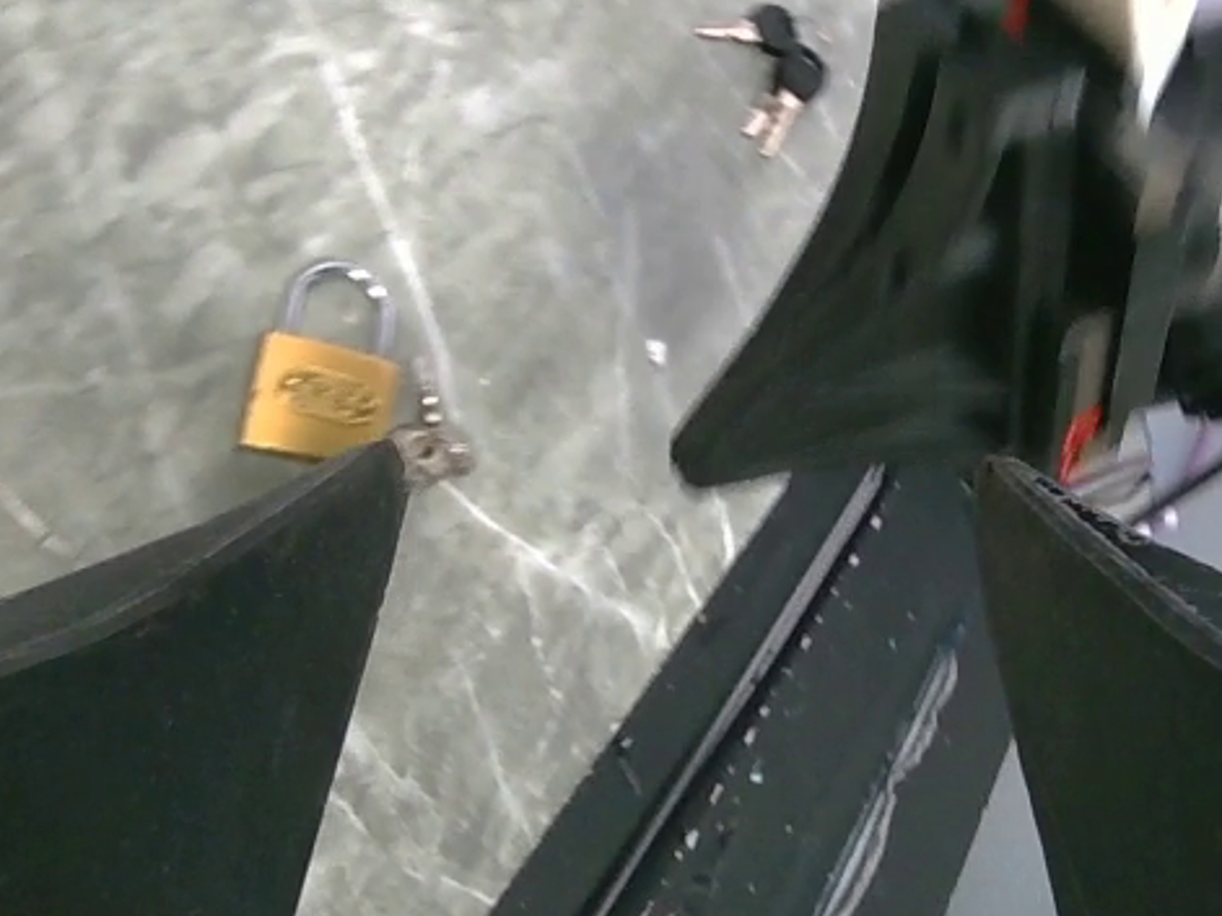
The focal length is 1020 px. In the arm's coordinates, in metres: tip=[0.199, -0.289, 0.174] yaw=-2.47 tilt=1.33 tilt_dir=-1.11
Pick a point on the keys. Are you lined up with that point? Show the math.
Keys: pixel (437, 455)
Where the gripper would land, going straight down: (311, 588)
Offset right in the image ~ 0.030 m
Offset up in the image ~ 0.041 m
Image right, in the arm's axes = (cos(yaw), sin(yaw)) = (cos(-2.47), sin(-2.47)) = (-0.783, -0.622)
Image up, in the arm's axes = (-sin(yaw), cos(yaw)) = (0.622, -0.783)
Move = offset right * image right + offset up * image up = 0.030 * (-0.783, -0.622) + 0.041 * (0.622, -0.783) = (0.002, -0.051) m
Target = tip + move = (0.199, -0.289) + (0.002, -0.051) = (0.201, -0.340) m
Length of the move = sqrt(0.002**2 + (-0.051)**2) = 0.051 m
Lined up (within 0.02 m)? 0.051 >= 0.02, so no
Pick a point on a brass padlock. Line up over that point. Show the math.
Brass padlock: pixel (320, 390)
Where the gripper would land, going straight down: (311, 588)
Offset right in the image ~ -0.010 m
Offset up in the image ~ 0.049 m
Image right, in the arm's axes = (cos(yaw), sin(yaw)) = (cos(-2.47), sin(-2.47)) = (-0.783, -0.622)
Image up, in the arm's axes = (-sin(yaw), cos(yaw)) = (0.622, -0.783)
Move = offset right * image right + offset up * image up = -0.010 * (-0.783, -0.622) + 0.049 * (0.622, -0.783) = (0.038, -0.032) m
Target = tip + move = (0.199, -0.289) + (0.038, -0.032) = (0.237, -0.321) m
Length of the move = sqrt(0.038**2 + (-0.032)**2) = 0.050 m
Lined up before moving (within 0.02 m)? 0.050 >= 0.02, so no
